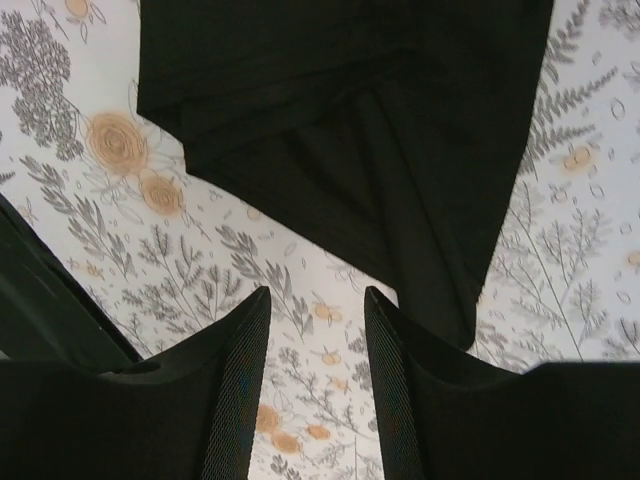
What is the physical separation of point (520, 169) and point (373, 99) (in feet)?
0.308

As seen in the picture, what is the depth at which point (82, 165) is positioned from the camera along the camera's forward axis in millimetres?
262

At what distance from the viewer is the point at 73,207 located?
280mm

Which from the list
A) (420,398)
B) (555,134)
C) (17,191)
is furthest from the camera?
(17,191)

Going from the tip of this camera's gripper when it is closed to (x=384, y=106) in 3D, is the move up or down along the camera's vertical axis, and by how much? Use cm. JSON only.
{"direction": "up", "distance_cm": 9.3}

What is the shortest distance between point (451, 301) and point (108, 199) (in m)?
0.246

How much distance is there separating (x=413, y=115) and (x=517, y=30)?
61mm

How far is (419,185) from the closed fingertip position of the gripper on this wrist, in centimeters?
11.0

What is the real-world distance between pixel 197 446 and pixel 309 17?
196 millimetres

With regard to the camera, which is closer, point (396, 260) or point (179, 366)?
point (179, 366)

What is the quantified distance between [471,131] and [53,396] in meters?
0.221

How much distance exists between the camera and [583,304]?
25.8cm

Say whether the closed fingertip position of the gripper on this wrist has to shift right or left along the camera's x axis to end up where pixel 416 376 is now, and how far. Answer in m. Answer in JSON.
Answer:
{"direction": "right", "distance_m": 0.019}

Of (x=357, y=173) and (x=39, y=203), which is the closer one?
(x=357, y=173)

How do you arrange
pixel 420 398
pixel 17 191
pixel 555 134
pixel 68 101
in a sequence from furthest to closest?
pixel 17 191, pixel 68 101, pixel 555 134, pixel 420 398

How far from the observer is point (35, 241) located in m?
0.300

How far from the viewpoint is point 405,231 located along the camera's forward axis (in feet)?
0.799

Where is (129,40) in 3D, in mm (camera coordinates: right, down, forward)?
(-108, -116, 221)

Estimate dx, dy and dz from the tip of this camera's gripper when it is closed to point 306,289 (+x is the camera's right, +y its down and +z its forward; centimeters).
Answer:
(-0.9, 1.3, 13.5)

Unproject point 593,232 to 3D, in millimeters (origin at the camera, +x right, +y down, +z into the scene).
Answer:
(165, -7, 234)

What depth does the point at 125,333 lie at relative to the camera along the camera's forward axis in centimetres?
33.3

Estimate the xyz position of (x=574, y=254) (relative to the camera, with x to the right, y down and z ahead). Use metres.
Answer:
(0.158, 0.006, 0.243)

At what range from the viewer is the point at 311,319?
11.69 inches

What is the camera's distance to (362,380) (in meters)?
0.320

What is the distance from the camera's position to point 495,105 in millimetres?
205

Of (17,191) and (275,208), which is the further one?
(17,191)

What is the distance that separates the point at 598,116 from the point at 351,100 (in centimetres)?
13.0
